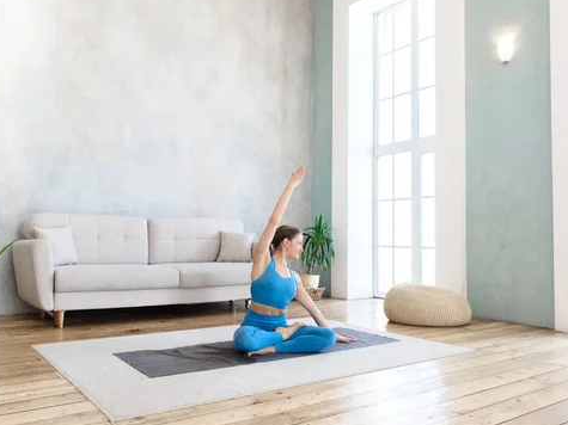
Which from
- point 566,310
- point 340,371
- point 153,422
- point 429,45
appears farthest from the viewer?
point 429,45

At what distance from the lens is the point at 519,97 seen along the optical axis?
4.35 meters

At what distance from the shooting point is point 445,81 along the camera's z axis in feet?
16.2

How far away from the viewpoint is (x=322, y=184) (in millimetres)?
6478

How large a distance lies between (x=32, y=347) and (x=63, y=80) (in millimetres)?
2784

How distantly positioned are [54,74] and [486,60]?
12.8 ft

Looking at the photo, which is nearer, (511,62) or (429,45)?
(511,62)

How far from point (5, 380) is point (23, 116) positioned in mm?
3035

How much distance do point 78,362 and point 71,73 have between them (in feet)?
10.6

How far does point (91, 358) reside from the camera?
9.63 feet

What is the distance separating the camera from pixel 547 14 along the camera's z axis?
4.17 meters

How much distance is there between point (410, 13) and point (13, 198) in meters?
4.44

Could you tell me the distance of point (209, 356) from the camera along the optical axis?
294 centimetres

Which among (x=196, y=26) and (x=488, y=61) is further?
(x=196, y=26)

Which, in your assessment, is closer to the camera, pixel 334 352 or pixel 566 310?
pixel 334 352

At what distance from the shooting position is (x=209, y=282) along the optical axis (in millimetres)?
4629

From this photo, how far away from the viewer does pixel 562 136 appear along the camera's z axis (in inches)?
157

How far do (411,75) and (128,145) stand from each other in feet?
10.1

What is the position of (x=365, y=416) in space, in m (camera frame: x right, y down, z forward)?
(0.31, 0.78, 2.01)

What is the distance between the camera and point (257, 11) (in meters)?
6.25

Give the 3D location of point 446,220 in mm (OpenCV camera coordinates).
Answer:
(1493, 72, 4858)

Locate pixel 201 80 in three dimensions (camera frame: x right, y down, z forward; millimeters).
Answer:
(-898, -1438, 5809)

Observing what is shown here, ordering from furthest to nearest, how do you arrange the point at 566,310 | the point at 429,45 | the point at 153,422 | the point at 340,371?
1. the point at 429,45
2. the point at 566,310
3. the point at 340,371
4. the point at 153,422
